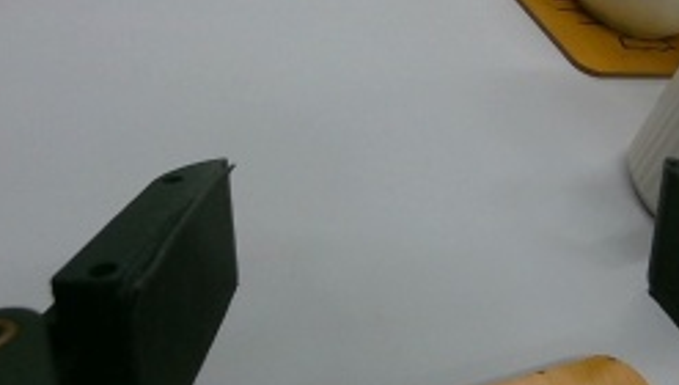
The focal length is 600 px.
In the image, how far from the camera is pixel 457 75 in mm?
294

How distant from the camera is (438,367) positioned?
179 millimetres

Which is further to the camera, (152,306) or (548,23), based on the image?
(548,23)

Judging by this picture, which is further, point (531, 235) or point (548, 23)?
point (548, 23)

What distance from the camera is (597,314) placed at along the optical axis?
203mm

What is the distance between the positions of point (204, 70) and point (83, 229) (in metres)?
0.095

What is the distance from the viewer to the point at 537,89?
299mm

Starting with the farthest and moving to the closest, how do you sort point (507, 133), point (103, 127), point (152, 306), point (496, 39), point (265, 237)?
point (496, 39), point (507, 133), point (103, 127), point (265, 237), point (152, 306)

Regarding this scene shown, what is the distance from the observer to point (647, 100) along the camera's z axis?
31.4 centimetres

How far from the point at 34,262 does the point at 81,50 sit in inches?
4.21

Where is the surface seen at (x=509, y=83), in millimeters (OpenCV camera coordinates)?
(88, -56, 298)

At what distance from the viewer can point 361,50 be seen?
29.3 centimetres

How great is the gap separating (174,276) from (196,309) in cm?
1.0

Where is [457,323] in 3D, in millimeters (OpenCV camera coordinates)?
(38, 42, 192)

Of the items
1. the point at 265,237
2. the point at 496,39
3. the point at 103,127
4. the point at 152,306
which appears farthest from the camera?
the point at 496,39

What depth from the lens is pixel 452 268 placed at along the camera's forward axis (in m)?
0.207

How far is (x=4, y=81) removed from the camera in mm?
232

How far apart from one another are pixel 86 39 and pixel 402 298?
17.2 centimetres

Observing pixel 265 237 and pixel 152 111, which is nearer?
pixel 265 237

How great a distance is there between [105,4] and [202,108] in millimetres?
85

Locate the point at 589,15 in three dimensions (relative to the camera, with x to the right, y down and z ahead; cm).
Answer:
(16.3, -11.5, 36.8)

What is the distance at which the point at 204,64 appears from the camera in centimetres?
26.0
